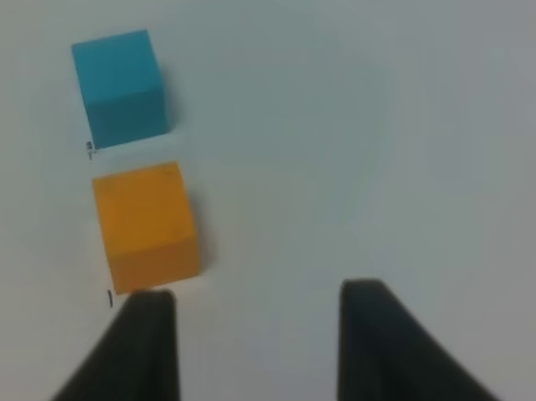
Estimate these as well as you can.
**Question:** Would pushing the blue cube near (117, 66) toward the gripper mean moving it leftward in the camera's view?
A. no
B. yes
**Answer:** A. no

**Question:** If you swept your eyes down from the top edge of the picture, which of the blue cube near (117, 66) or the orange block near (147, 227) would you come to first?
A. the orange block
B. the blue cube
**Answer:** B. the blue cube

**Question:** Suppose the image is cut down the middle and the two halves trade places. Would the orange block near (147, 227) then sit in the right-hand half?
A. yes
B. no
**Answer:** A. yes

